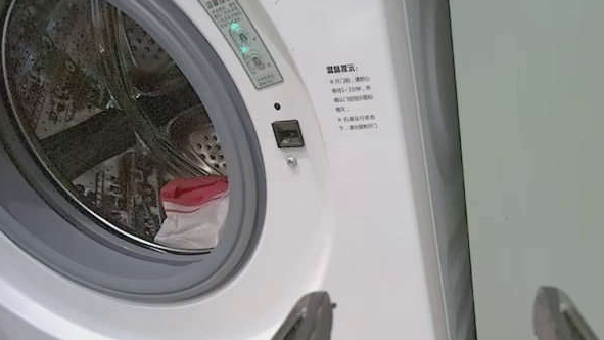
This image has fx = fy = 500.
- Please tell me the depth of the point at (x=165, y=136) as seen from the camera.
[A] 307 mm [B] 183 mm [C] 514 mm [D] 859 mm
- D
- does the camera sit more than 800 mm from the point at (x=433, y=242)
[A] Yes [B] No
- B
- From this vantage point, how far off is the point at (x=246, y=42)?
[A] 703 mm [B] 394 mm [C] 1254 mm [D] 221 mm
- B
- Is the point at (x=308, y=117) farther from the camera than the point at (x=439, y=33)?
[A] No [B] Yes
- B
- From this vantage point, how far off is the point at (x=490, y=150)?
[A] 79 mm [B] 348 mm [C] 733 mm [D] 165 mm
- B
